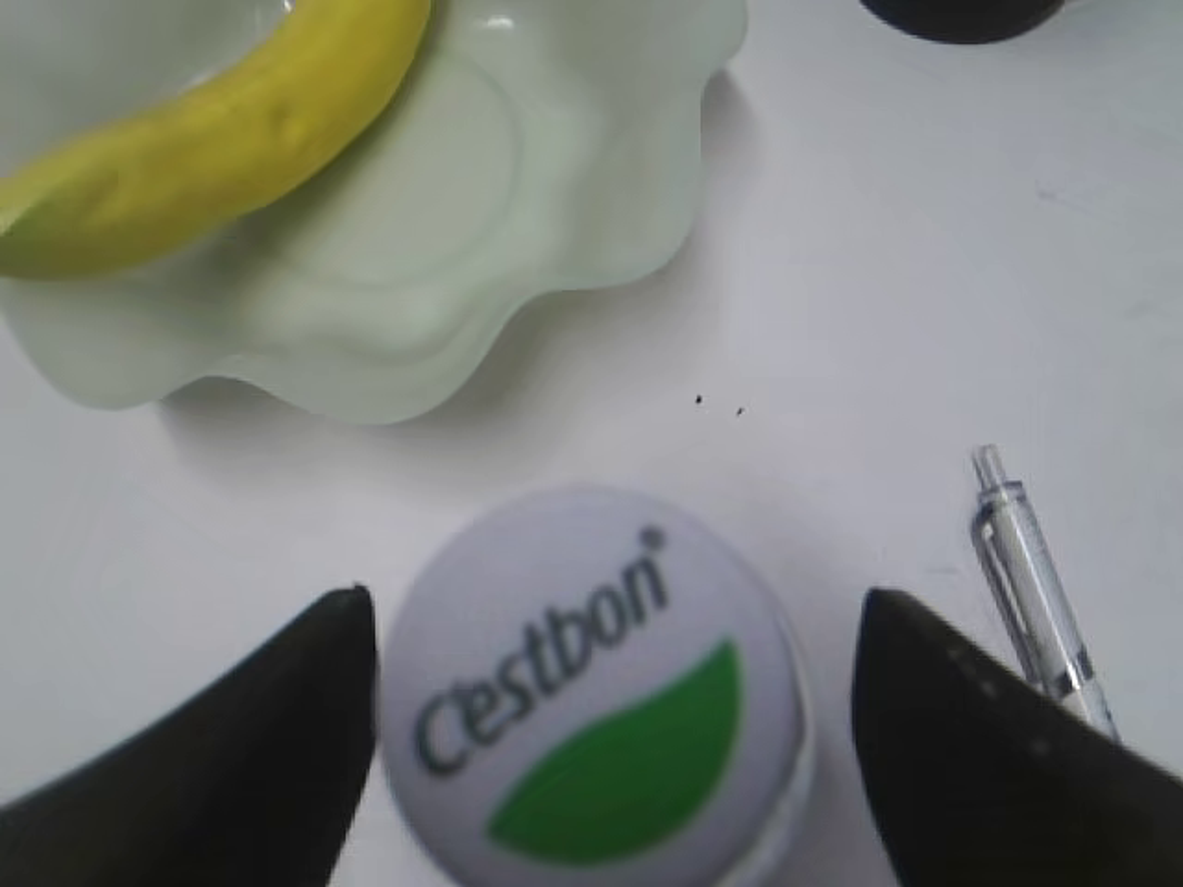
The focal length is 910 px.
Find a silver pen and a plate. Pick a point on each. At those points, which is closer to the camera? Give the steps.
Silver pen: pixel (1036, 592), depth ≈ 23.6 cm
Plate: pixel (557, 206), depth ≈ 27.5 cm
Depths: 23.6 < 27.5
Answer: silver pen
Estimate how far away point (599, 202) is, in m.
0.26
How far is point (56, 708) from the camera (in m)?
0.24
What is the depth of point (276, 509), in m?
0.25
